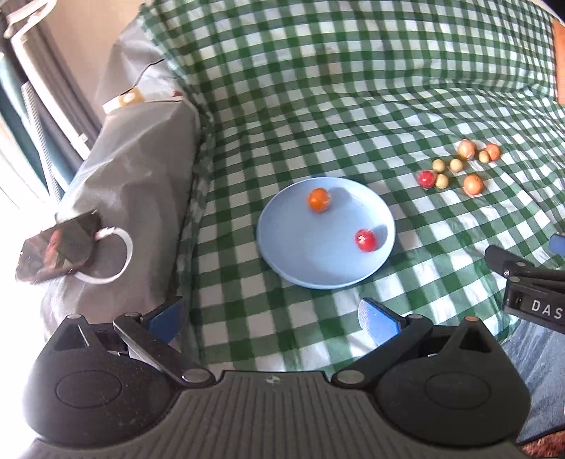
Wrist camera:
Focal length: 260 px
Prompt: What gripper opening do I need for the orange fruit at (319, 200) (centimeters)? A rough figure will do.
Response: It's about 4 cm across.

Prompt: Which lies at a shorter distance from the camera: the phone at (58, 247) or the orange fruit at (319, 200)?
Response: Looks like the phone.

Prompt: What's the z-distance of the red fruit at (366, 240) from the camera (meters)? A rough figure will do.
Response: Approximately 0.34 m.

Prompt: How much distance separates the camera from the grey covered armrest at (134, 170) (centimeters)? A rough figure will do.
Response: 34 cm or so.

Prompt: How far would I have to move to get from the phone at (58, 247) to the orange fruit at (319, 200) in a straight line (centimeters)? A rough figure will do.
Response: Around 37 cm.

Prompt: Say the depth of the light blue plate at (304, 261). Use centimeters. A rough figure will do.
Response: It's 36 cm away.

